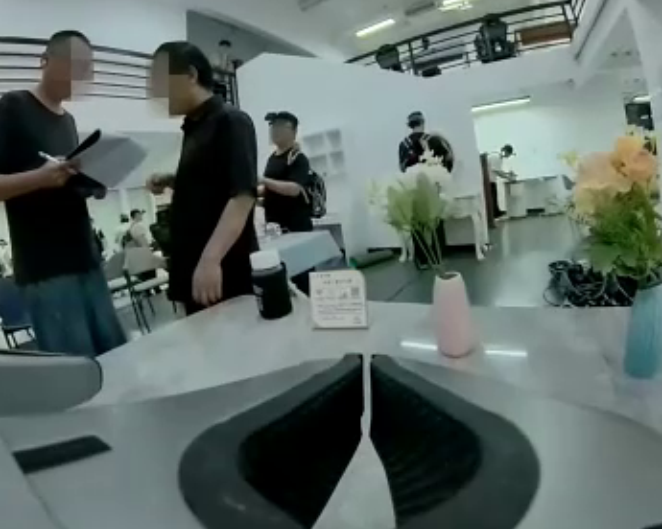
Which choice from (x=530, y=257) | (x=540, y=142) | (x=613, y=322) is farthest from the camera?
(x=540, y=142)

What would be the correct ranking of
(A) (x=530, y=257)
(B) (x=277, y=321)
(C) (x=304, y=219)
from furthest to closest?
(A) (x=530, y=257), (C) (x=304, y=219), (B) (x=277, y=321)

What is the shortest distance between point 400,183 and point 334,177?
12.323 feet

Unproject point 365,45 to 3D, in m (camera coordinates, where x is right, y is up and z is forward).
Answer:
(0.721, 5.269, 5.735)

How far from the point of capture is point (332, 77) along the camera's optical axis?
3.625m

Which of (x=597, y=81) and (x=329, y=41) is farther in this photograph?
(x=329, y=41)

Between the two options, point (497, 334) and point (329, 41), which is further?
point (329, 41)

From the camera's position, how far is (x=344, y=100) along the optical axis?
362.9 centimetres

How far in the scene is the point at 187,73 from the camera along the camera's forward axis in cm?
84.6

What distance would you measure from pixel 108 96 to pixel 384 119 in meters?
3.892

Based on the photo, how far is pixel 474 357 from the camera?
41.4cm

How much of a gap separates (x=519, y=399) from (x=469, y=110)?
3743 millimetres

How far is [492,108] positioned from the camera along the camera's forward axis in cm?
414.1

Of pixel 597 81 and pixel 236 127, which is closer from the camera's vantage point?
pixel 236 127

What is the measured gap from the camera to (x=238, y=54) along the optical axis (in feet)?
15.674

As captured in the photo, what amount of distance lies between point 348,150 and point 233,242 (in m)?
3.272

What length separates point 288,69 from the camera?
12.861 ft

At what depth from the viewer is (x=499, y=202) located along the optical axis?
4.579 meters

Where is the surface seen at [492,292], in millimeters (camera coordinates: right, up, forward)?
(1331, -265, 2214)

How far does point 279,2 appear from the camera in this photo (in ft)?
16.163

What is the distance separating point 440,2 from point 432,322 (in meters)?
7.215

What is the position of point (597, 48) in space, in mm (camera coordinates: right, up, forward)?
(3218, 2536, 2027)

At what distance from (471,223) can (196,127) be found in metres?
3.018
